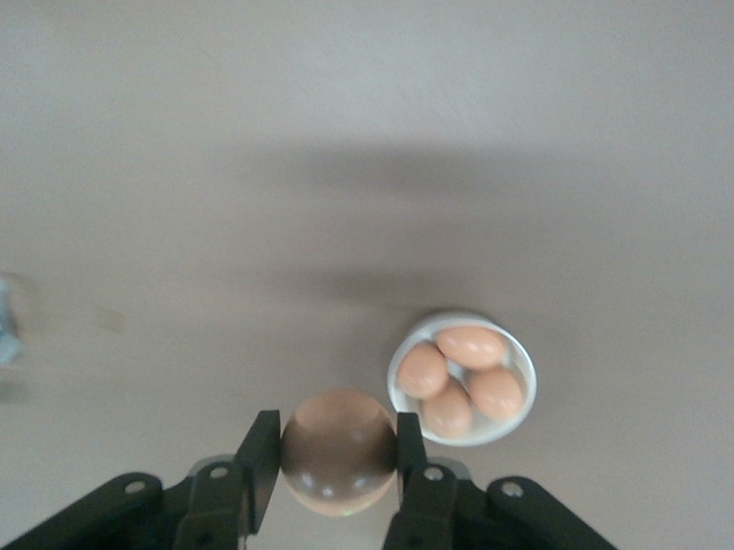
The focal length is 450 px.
**how far away is the surface at (156,298) from the camera in this shot
(Unit: cm) A rough figure will do. Answer in a sentence.**
From where the picture was taken, the surface at (156,298) is about 41cm away.

**I want to know how far the surface at (268,144) is from the camera. (Unit: cm) A rough figure will do. Answer in a sentence.**
In camera coordinates, the surface at (268,144) has a depth of 36cm.

**Estimate the real-world distance between the surface at (200,186) and the surface at (59,148). (Unit: cm) A rough figure will do. Answer in a sentence.**
distance from the surface at (200,186) to the surface at (59,148) is roughly 12cm

**Range to the surface at (200,186) in cm? A rough figure will do. Answer in a sentence.**
The surface at (200,186) appears at a camera distance of 38cm.

